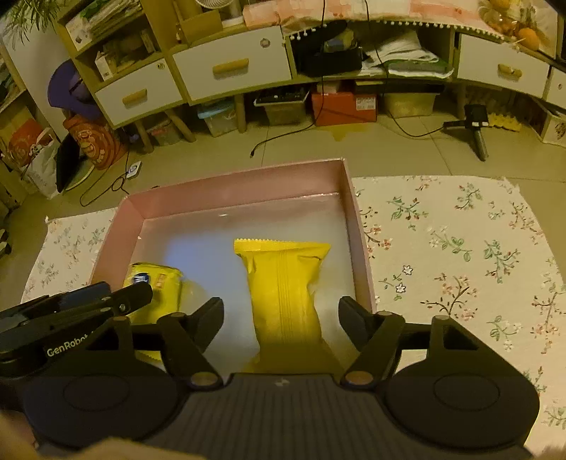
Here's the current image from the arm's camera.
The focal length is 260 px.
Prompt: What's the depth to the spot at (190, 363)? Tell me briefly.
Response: Somewhere near 6.2 cm.

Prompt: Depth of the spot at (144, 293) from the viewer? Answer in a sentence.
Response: The camera is 16.5 cm from the spot at (144, 293).

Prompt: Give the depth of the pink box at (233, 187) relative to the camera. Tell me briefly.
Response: Roughly 26.6 cm from the viewpoint.

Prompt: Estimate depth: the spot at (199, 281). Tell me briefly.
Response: Roughly 24.2 cm from the viewpoint.

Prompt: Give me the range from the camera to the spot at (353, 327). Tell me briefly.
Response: Around 11.0 cm.

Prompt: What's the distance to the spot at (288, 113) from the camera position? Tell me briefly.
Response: Close to 88.5 cm.

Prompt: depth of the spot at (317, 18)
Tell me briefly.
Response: About 54.8 cm.

